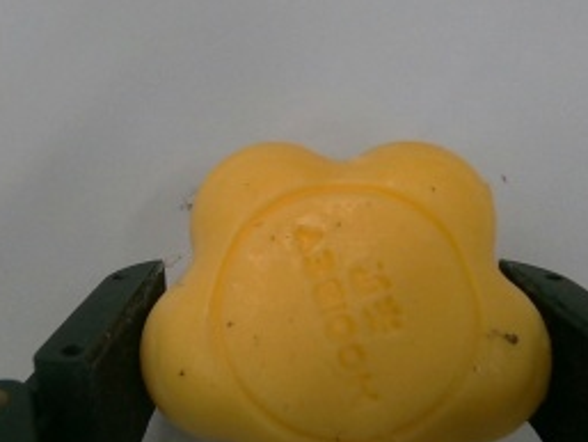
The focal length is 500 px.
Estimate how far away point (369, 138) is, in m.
0.12
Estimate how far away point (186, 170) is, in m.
0.12
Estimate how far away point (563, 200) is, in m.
0.11
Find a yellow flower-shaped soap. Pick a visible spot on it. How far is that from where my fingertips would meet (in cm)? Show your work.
Where the fingertips would meet: at (319, 298), depth ~ 11.4 cm
Yellow flower-shaped soap: at (346, 342), depth ~ 6.2 cm
Ahead = object depth - fingertip depth = 6.2 - 11.4 = -5.2 cm
Right of the fingertips ~ -0.1 cm
Down from the fingertips ~ 0.2 cm
Distance = sqrt(ahead**2 + right**2 + down**2) = sqrt((-5.2)**2 + (-0.1)**2 + 0.2**2) = 5.2 cm
